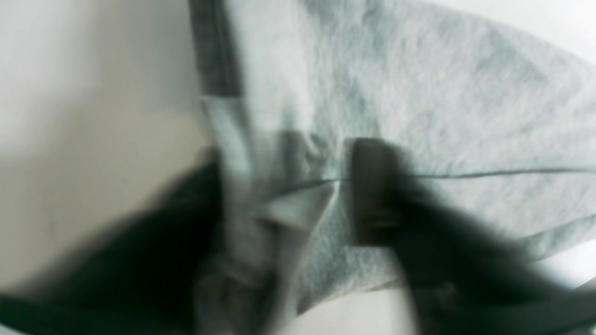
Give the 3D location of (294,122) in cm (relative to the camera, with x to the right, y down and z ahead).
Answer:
(-0.4, -2.1, 11.0)

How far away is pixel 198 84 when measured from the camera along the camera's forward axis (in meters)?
0.100

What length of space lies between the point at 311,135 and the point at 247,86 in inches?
1.32

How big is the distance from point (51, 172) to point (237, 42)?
86 millimetres

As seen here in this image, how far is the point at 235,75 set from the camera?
101 millimetres

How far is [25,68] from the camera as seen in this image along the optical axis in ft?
0.286

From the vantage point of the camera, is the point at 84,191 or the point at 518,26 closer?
the point at 84,191

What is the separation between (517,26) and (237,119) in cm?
17.9

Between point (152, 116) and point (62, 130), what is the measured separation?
0.102 feet

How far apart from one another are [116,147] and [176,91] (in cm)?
3.3

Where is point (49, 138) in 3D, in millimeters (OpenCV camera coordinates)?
(-94, -12, 92)

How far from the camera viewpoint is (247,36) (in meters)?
0.100

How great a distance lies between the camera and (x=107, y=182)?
10.0 cm

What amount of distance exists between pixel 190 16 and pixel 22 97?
6.7 centimetres

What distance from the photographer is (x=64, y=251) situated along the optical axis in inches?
3.88

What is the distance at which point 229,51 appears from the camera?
99mm

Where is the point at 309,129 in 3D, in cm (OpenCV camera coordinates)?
(0.3, -1.8, 11.3)

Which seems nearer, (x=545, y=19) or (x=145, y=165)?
(x=145, y=165)

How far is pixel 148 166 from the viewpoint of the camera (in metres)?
0.104

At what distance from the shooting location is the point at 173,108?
0.104 metres
